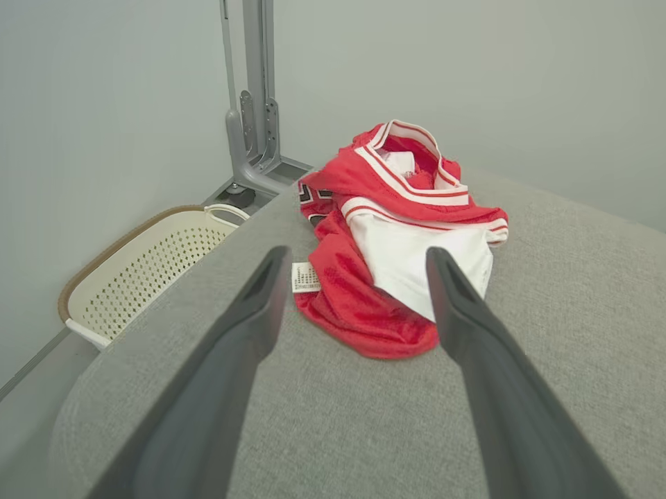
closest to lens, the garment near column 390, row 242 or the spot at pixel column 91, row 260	garment near column 390, row 242
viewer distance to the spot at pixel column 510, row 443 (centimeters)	6
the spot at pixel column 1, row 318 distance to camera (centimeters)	44
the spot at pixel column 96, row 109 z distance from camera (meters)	0.45
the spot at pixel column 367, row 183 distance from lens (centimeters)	28
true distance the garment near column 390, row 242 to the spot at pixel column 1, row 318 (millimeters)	517
